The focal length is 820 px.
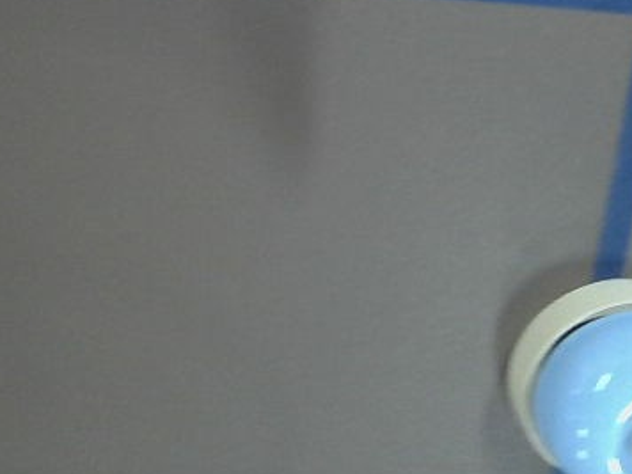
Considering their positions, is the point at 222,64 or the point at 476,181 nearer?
the point at 222,64

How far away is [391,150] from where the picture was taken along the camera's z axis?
0.257 meters

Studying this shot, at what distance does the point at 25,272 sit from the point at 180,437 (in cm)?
7.7

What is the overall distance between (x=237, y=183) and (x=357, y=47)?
56 millimetres

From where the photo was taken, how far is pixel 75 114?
0.242 m

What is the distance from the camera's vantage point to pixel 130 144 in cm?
24.7

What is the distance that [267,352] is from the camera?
27.6 centimetres

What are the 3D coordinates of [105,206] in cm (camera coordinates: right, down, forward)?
(-6.5, -0.9, 25.2)

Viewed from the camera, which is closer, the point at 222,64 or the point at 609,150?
the point at 222,64

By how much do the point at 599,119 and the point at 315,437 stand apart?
14.3 cm

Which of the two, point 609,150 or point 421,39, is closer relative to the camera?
point 421,39

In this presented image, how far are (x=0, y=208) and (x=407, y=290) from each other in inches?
5.16

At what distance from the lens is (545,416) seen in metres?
0.267

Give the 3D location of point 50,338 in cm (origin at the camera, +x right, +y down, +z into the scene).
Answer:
(-8.5, 3.2, 26.5)

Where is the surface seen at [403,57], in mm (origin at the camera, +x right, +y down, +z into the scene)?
(27, -54, 247)

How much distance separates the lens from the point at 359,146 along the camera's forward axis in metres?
0.256

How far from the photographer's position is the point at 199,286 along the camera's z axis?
265 millimetres

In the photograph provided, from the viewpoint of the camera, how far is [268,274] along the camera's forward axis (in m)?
0.267

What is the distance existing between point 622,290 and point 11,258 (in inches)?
7.76

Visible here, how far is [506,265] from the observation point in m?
0.277

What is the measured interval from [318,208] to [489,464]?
0.385 ft
